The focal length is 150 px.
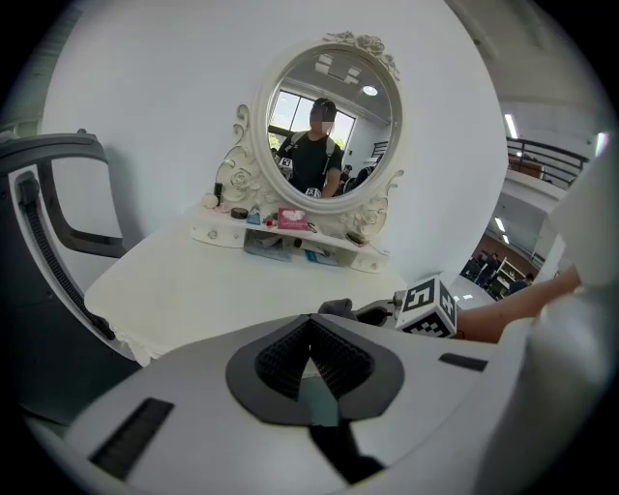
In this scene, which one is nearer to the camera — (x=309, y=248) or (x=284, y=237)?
(x=284, y=237)

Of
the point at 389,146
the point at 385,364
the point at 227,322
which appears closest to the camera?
the point at 385,364

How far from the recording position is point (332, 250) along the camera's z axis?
59.9 cm

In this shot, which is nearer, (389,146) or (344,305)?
(344,305)

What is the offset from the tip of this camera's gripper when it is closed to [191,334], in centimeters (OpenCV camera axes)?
(-19.5, 9.0, 6.6)

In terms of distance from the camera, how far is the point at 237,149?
37.1cm

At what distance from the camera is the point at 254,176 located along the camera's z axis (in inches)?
16.61

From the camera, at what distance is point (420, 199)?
56.3cm

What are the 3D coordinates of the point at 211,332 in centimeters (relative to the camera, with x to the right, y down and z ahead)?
(-16.1, 14.4, 19.6)

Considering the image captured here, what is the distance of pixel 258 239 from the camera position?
42.8 centimetres

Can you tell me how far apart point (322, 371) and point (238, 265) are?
0.34 m

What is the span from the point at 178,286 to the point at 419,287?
441 mm

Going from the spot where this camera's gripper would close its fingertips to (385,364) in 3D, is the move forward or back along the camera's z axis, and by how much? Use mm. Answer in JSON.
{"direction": "back", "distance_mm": 63}

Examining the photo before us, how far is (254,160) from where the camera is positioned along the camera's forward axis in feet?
1.31

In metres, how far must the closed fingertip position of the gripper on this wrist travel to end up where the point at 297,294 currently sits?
0.25

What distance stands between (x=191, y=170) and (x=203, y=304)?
463 mm

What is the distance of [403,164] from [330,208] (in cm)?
34.9

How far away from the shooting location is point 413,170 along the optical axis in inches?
19.08

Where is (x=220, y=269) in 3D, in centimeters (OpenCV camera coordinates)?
(-21.6, 5.7, 32.4)

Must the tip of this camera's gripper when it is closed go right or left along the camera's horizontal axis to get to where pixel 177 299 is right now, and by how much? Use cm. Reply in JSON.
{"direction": "left", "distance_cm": 25.7}

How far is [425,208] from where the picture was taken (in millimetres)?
595

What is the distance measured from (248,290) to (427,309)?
12.79 inches

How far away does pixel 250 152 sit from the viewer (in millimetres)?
381

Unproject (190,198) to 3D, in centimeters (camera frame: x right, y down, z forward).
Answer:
(-44.1, -17.8, 44.4)

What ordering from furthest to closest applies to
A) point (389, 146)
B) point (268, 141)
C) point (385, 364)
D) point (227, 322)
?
1. point (389, 146)
2. point (268, 141)
3. point (227, 322)
4. point (385, 364)

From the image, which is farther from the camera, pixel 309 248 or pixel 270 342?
pixel 309 248
